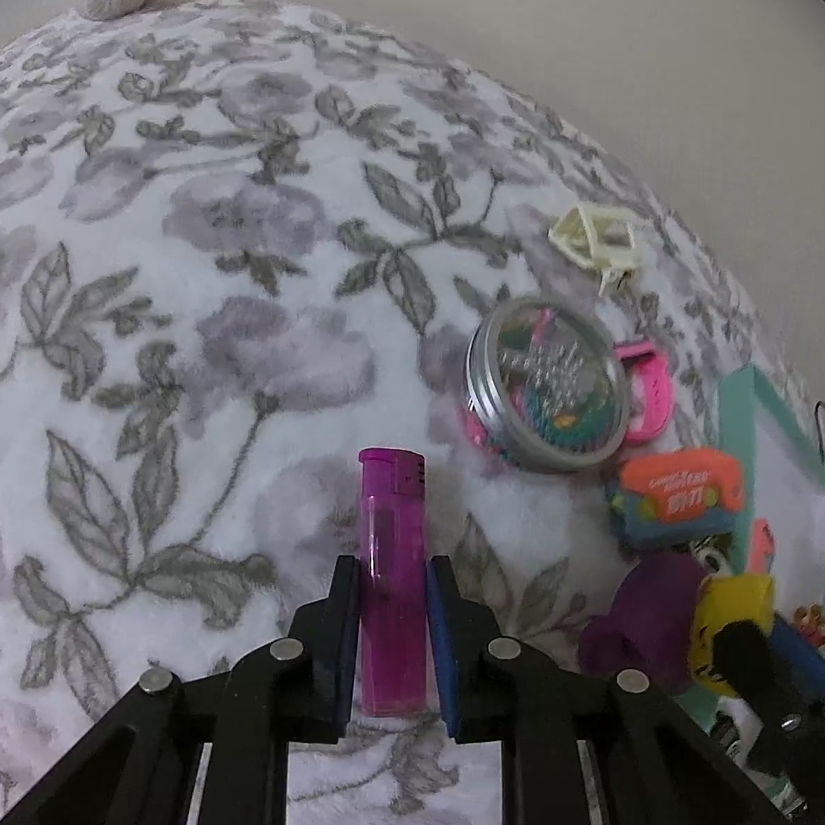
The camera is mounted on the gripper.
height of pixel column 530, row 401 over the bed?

About 1.0 in.

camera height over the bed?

About 5.5 in.

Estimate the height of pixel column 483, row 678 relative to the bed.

About 2.6 in.

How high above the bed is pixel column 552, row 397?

About 1.0 in.

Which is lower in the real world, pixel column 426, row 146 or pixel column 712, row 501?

Pixel column 426, row 146.

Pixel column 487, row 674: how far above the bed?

About 2.6 in.

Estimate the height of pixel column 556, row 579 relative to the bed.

About 0.0 in.

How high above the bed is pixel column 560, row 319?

About 1.2 in.

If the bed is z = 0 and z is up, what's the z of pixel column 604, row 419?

About 1.1 in.

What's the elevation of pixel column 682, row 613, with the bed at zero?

About 2.1 in.

